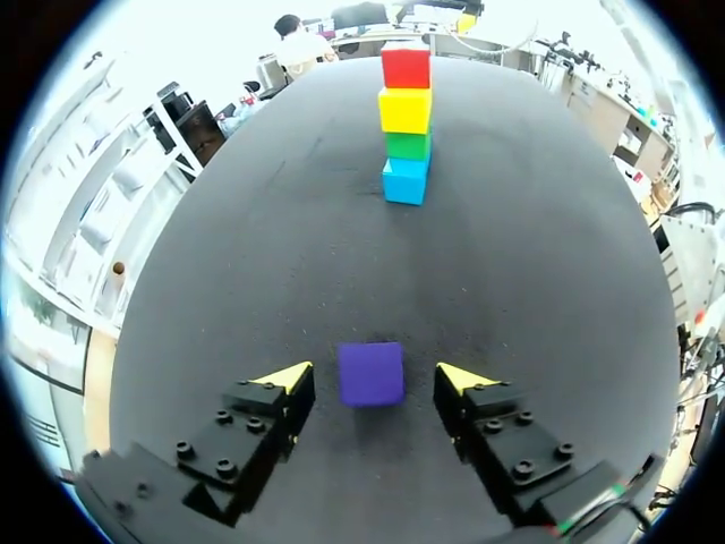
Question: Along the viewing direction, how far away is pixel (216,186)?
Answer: 25cm.

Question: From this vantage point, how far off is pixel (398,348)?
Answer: 11cm.

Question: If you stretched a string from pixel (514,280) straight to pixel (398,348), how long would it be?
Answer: 10cm.

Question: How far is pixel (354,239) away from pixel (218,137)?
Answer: 186cm.

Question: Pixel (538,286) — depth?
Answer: 14cm.

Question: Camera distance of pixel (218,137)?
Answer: 126cm.

